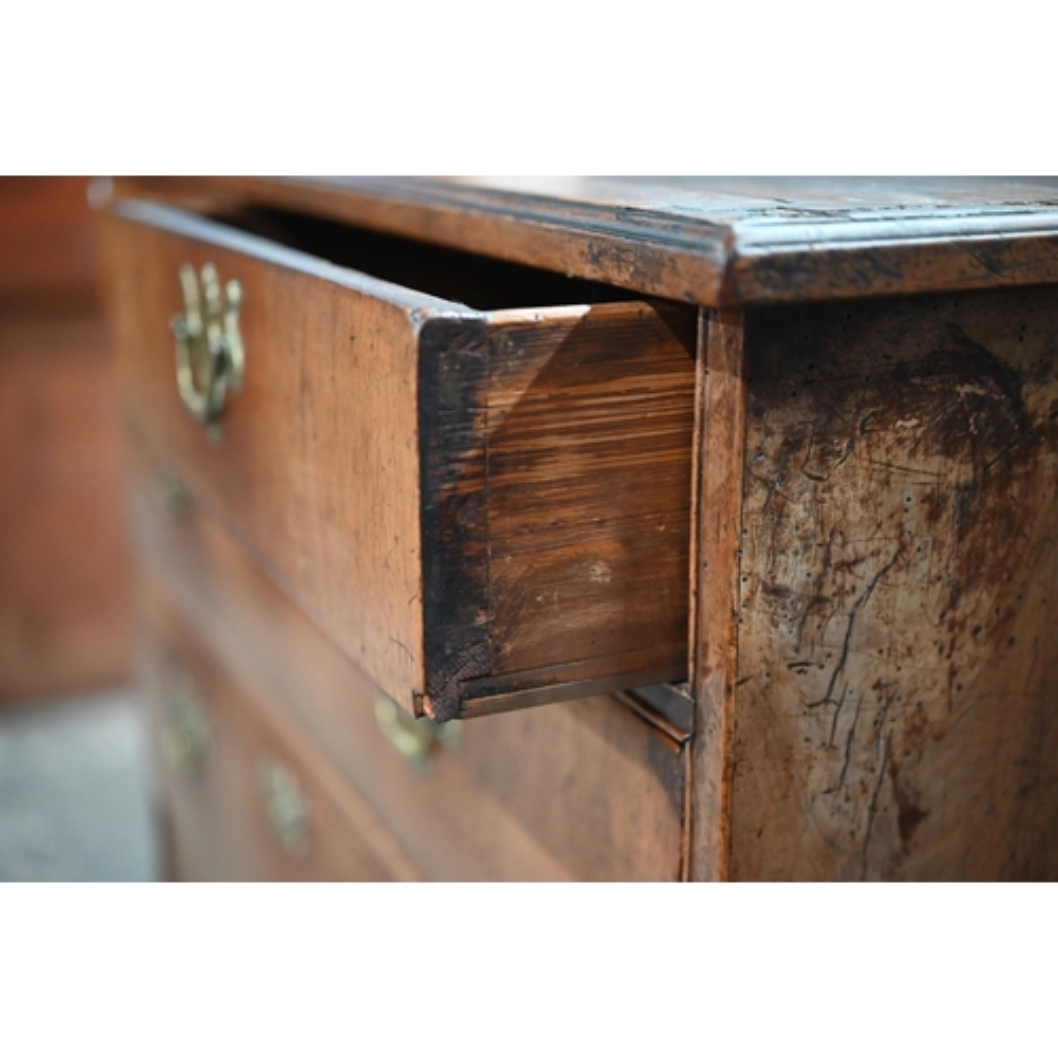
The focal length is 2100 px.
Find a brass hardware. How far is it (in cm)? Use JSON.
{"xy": [208, 343], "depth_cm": 91.0}
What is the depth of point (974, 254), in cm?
69.1
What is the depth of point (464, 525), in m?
0.70
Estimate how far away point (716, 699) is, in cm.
73.3
